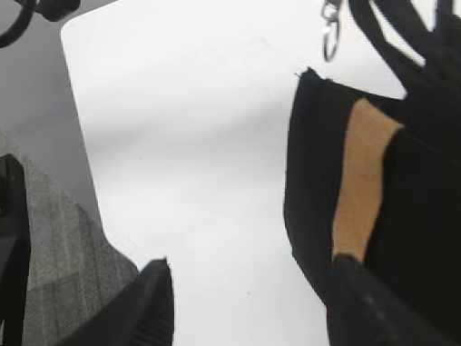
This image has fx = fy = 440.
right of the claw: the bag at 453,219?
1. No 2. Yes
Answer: 2.
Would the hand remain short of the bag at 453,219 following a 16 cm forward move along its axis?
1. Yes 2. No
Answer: 2.
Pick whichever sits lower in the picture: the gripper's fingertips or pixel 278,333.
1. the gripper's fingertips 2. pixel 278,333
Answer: 2.
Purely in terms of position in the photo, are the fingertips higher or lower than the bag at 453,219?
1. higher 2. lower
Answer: 2.
